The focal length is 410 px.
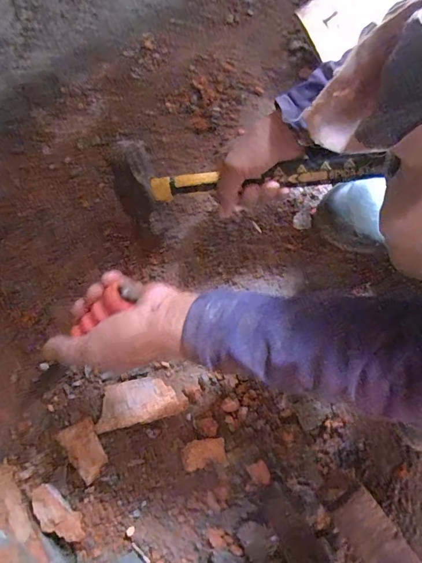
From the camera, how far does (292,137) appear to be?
43.6cm

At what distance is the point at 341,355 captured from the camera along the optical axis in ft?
0.948

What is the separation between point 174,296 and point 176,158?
30.5cm

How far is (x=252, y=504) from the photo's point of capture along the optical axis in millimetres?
481

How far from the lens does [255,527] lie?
18.65 inches

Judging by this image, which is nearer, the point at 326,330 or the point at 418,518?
the point at 326,330

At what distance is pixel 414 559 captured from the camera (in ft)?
1.338

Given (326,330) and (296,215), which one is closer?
(326,330)

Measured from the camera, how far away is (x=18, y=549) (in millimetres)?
427

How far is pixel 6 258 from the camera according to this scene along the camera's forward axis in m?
0.549

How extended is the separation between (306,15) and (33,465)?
68.2cm

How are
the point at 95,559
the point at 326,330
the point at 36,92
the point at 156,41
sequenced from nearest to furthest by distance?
the point at 326,330
the point at 95,559
the point at 36,92
the point at 156,41

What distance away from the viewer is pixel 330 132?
0.280 metres

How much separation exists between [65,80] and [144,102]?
113mm

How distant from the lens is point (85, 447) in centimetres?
49.7

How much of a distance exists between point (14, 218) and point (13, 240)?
1.34 inches

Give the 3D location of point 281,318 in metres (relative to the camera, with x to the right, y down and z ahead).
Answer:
(0.055, 0.029, 0.316)

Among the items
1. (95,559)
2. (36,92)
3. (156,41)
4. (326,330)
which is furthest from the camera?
(156,41)

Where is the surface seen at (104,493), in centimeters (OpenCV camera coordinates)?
(-13.1, 26.3, 50.1)

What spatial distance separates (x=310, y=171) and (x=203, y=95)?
24.7 cm

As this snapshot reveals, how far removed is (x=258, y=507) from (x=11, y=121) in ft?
1.933

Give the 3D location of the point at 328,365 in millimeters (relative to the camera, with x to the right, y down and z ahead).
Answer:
(85, 61, 292)

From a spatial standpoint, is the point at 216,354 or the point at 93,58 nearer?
the point at 216,354
